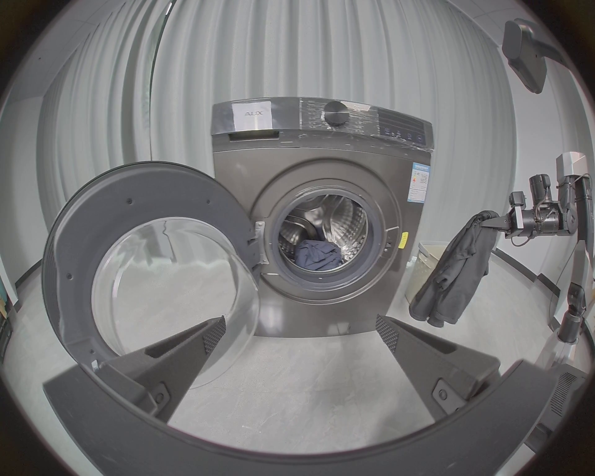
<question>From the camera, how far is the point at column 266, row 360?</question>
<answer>53.8 centimeters</answer>
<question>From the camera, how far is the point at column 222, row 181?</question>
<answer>36.9 centimeters</answer>
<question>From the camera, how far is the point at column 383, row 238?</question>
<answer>45.2 centimeters</answer>
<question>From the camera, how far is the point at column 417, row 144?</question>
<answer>32.2 centimeters</answer>
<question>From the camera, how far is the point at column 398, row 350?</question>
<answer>6.9 centimeters</answer>
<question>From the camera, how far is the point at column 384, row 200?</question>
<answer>40.4 centimeters</answer>
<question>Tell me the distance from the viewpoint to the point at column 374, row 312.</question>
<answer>57.7 centimeters</answer>
